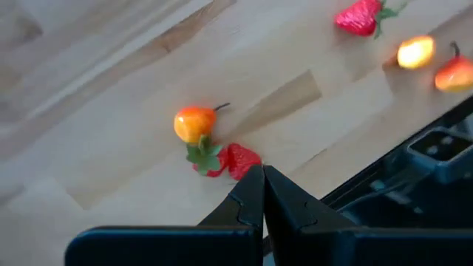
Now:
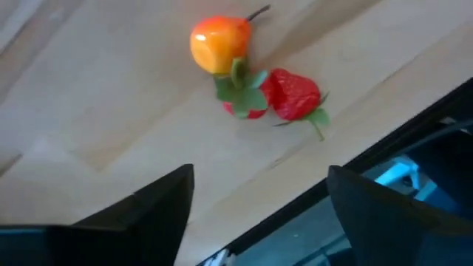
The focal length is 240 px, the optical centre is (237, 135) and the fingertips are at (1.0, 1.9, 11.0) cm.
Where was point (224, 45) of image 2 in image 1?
[196, 125]
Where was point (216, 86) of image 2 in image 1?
[188, 152]
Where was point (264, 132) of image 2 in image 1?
[218, 187]
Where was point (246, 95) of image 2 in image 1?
[207, 160]
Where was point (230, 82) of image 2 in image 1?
[197, 149]
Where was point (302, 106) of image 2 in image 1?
[246, 171]
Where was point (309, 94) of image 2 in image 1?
[251, 163]
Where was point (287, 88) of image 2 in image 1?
[237, 157]
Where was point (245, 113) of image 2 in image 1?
[205, 172]
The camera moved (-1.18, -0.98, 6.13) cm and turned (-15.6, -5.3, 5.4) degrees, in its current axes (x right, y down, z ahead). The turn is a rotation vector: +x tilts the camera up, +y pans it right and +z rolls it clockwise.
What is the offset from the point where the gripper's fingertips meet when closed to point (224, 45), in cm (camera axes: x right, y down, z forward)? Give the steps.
Same point in image 1: (196, 125)
Lens distortion: small, but the point shifts too little to triangulate reliably
Depth by eye: about 12.3 cm
Right of the camera = (x - centre x) * depth / focal length = (224 - 237) * 12.3 / 240 = -0.7 cm
Down from the camera = (y - centre y) * depth / focal length = (45 - 135) * 12.3 / 240 = -4.6 cm
Offset = (right, down, depth) - fingertips = (-0.7, -4.6, 12.3) - (1.0, 1.9, 11.0) = (-1.7, -6.5, 1.3) cm
Between the fingers? no
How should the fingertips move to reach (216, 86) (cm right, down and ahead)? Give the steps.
Same point in image 1: (188, 152)
Lens distortion: small
Without the rotation = (188, 152) rotated by (15.6, 5.3, -5.4) degrees = (209, 90)
Disparity in x = 209 - 216 = -7 px, too small to triangulate
Depth by eye: about 13.3 cm
Right of the camera = (x - centre x) * depth / focal length = (216 - 237) * 13.3 / 240 = -1.2 cm
Down from the camera = (y - centre y) * depth / focal length = (86 - 135) * 13.3 / 240 = -2.7 cm
Offset = (right, down, depth) - fingertips = (-1.2, -2.7, 13.3) - (1.0, 1.9, 11.0) = (-2.2, -4.6, 2.3) cm
Between the fingers? no
